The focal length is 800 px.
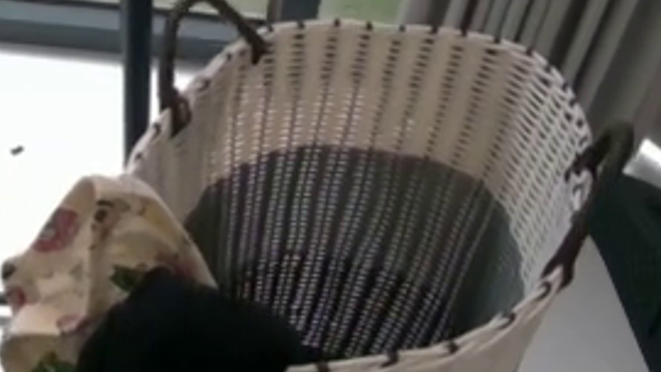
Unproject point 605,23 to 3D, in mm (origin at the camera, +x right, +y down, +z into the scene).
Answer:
(397, -239, 1234)

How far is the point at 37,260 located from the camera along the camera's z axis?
1.468 ft

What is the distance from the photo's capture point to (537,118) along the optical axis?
0.808 meters

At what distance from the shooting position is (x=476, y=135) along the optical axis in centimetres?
85.9

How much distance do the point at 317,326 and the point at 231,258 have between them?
0.152 m

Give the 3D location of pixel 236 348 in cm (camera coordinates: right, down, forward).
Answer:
(-5.4, 9.1, 44.0)

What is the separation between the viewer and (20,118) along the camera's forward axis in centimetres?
136.5

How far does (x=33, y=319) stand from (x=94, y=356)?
0.165 ft

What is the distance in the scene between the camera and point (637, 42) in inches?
49.21

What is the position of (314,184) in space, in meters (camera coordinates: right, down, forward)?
(-0.020, -0.002, 0.847)

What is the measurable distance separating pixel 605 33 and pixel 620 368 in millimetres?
484

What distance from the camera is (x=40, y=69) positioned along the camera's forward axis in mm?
1442

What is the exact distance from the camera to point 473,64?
2.720ft

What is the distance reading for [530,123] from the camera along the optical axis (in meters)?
0.819

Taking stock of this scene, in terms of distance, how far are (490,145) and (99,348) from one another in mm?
548

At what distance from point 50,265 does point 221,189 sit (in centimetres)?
33.5

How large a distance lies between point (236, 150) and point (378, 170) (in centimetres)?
17.1

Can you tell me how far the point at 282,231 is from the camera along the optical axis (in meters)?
0.861
